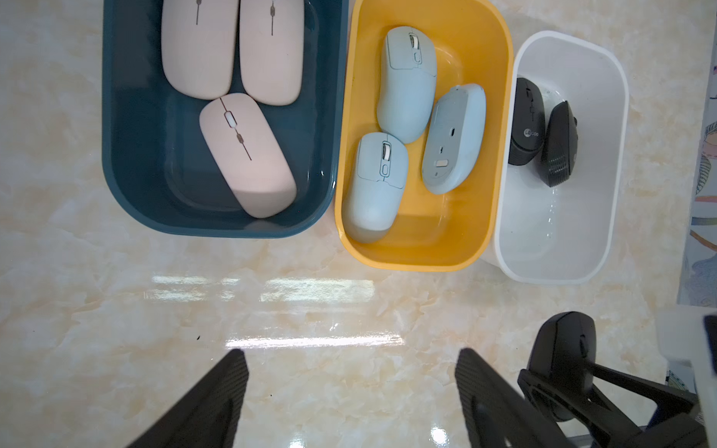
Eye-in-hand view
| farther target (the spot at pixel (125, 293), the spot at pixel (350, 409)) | the spot at pixel (350, 409) |
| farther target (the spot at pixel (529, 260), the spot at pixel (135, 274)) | the spot at pixel (529, 260) |
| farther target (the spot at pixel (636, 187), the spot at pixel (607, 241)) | the spot at pixel (636, 187) |
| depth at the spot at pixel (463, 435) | 353 mm |
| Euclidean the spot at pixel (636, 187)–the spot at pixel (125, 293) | 678 mm |
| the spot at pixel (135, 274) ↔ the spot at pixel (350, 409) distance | 266 mm |
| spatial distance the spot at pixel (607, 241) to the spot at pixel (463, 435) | 292 mm |
